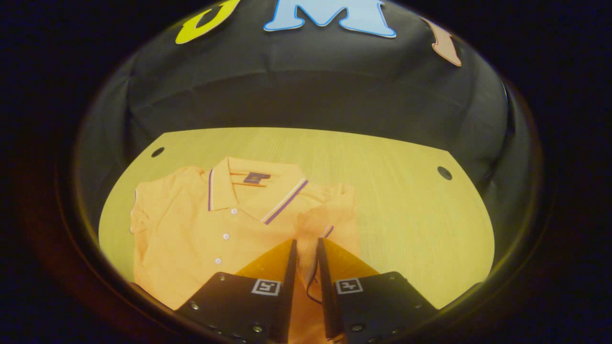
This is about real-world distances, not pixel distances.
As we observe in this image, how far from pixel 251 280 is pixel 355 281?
0.197ft

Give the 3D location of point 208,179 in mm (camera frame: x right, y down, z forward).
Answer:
(-168, 7, 224)

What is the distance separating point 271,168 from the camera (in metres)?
0.258

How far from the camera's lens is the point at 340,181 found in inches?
9.89

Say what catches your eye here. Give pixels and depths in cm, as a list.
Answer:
- desk (406, 210): 20.8 cm
- orange polo shirt (205, 224): 17.1 cm

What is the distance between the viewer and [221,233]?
166 millimetres

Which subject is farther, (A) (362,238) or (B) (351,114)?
(B) (351,114)

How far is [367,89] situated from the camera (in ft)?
1.009

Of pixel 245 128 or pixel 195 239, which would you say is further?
pixel 245 128

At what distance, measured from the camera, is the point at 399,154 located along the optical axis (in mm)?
325

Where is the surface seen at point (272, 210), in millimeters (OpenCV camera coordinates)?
(-46, 54, 199)

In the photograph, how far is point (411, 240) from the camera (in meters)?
0.168

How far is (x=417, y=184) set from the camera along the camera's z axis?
0.251 meters

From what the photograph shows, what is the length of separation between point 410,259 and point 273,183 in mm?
249

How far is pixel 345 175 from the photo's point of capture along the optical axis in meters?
0.264

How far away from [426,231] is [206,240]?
331mm

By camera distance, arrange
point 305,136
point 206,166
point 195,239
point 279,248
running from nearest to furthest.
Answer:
1. point 279,248
2. point 195,239
3. point 206,166
4. point 305,136

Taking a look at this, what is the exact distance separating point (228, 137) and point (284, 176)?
0.729ft
